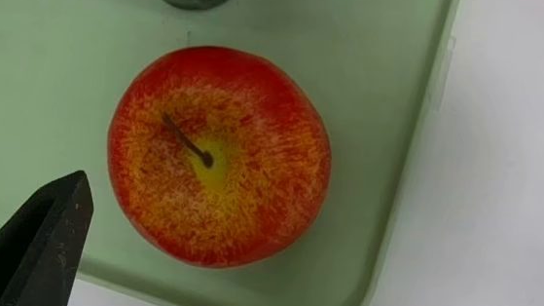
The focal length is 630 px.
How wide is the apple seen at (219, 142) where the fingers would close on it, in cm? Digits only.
7.5
